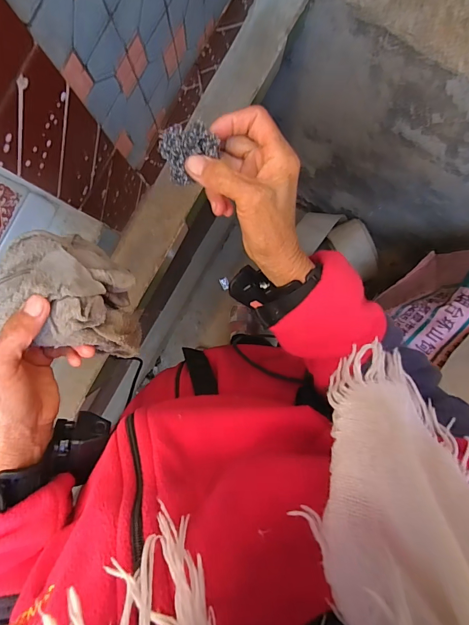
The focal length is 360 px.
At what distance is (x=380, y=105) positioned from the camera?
64.9 centimetres

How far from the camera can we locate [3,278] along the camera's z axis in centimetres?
25.0

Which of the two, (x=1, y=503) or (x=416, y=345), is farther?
(x=416, y=345)

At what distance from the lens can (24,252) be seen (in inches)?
10.27

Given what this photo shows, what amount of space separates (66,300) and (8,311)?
0.04 metres

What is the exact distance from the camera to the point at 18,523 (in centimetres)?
26.2

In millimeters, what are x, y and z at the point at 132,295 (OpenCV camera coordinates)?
(-152, -24, 529)

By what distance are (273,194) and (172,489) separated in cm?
21.4

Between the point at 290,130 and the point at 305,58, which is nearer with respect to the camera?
the point at 305,58

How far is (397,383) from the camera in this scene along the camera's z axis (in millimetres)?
213

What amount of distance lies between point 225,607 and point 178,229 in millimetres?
460

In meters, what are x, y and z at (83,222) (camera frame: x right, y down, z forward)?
(-0.189, -0.114, 0.448)

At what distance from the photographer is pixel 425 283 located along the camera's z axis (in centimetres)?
87.6

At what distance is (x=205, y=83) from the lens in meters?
0.49

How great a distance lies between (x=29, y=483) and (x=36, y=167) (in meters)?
0.24

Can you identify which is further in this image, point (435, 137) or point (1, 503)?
point (435, 137)

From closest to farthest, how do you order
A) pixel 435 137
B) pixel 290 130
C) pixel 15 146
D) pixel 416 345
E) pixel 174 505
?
pixel 174 505 < pixel 15 146 < pixel 435 137 < pixel 416 345 < pixel 290 130

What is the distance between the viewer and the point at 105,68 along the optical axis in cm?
28.5

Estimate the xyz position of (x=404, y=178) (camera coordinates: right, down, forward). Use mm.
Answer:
(387, -305, 821)

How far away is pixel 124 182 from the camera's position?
1.386 ft

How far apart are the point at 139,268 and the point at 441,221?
783 mm

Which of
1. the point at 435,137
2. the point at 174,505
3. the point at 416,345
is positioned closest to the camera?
the point at 174,505

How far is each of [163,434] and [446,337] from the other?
0.66 m
